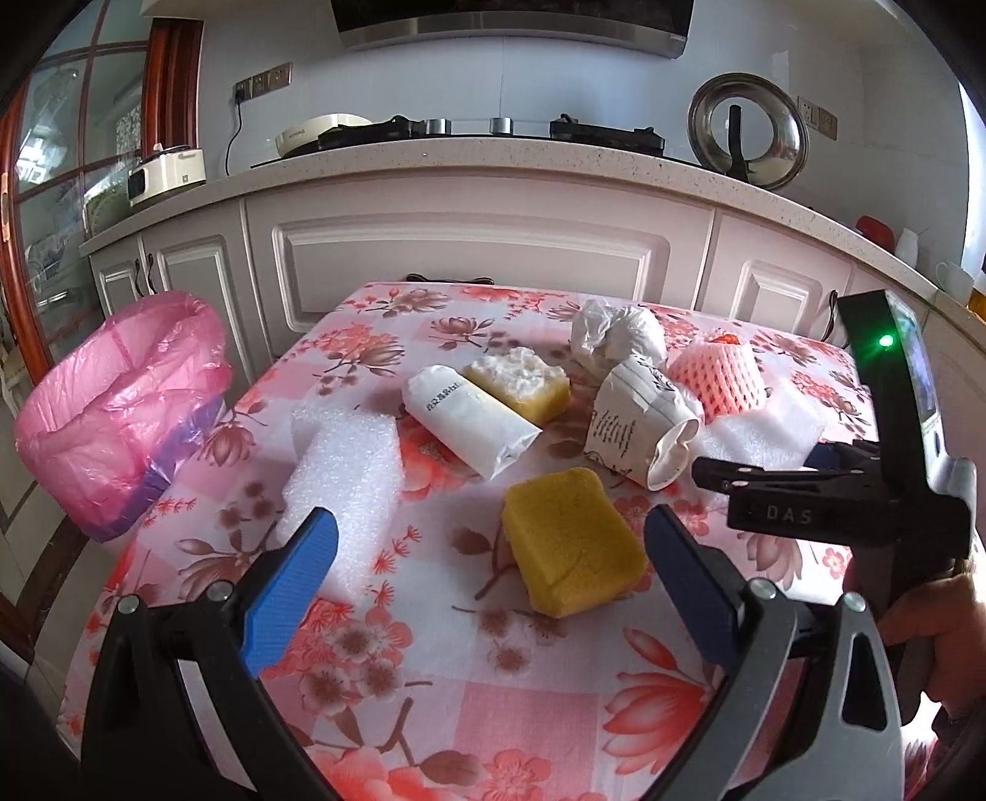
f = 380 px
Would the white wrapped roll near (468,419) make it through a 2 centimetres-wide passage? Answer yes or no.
no
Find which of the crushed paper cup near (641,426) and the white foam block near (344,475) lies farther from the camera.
The more distant is the crushed paper cup.
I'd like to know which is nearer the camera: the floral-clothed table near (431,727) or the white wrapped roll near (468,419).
The floral-clothed table, I think.
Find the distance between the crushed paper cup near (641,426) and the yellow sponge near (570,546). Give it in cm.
Roughly 8.4 centimetres.
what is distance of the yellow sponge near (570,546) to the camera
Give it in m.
I'd say 0.151 metres.
